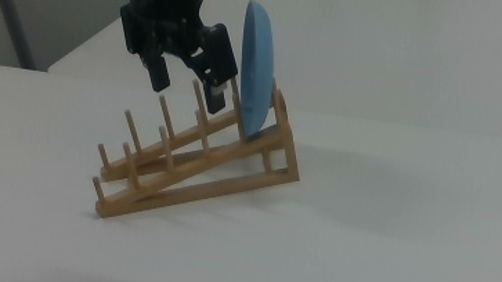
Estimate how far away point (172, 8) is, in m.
0.842
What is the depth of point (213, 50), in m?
0.850
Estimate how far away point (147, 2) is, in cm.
83.8
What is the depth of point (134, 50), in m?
0.945
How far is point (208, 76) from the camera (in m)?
0.879
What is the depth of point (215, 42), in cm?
85.0
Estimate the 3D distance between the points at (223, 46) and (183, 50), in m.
0.045
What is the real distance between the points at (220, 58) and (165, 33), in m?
0.074
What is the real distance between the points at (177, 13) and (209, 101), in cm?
10.4
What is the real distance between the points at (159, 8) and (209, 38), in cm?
5.7
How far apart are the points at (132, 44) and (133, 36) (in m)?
0.013
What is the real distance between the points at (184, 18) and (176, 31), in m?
0.025
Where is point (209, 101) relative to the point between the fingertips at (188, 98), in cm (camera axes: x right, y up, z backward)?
2.8, -0.6, 4.5
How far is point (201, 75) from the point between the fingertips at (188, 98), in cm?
6.9
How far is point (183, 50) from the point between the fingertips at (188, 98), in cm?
8.4
